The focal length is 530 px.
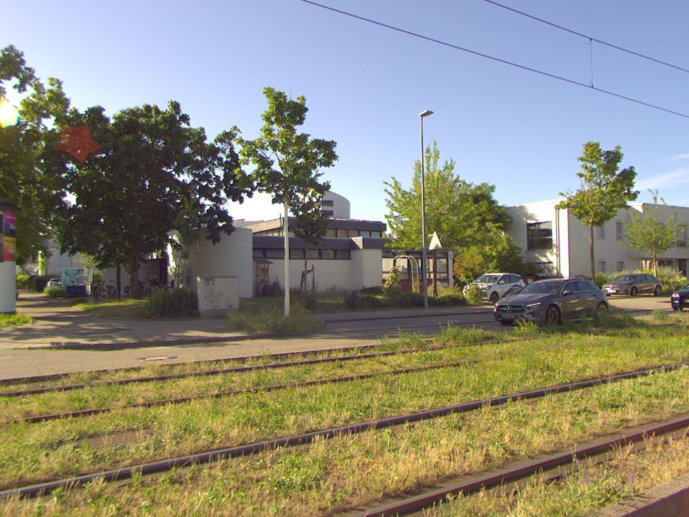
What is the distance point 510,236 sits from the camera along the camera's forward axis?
138 ft

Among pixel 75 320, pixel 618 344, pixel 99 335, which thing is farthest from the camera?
pixel 75 320

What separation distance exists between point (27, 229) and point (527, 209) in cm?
4057

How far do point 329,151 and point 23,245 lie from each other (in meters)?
32.4

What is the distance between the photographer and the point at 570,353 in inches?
350

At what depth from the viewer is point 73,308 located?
20626 mm

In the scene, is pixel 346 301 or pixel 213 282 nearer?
pixel 213 282

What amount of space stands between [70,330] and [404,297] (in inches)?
538

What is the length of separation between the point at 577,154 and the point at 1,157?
84.3 ft

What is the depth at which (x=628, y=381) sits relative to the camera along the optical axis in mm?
6984

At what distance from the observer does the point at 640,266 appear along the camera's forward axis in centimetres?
4231

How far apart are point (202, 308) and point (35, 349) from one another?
631 centimetres

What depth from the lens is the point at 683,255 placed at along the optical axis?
54.4 metres

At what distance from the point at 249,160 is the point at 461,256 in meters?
33.0

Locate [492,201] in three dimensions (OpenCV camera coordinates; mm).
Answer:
(13110, -4854, 48970)

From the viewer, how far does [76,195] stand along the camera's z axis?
2144 centimetres

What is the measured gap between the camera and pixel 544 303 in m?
17.0

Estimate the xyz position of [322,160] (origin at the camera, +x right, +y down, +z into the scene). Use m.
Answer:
(-0.66, -2.79, 15.69)

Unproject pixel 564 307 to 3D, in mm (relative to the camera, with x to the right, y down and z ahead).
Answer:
(6777, 1454, 17218)

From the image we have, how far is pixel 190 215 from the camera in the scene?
65.7 feet

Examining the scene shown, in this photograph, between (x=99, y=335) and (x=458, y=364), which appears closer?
(x=458, y=364)

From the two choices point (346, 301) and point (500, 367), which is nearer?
point (500, 367)

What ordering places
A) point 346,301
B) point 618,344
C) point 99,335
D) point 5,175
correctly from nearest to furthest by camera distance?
point 618,344 < point 99,335 < point 346,301 < point 5,175
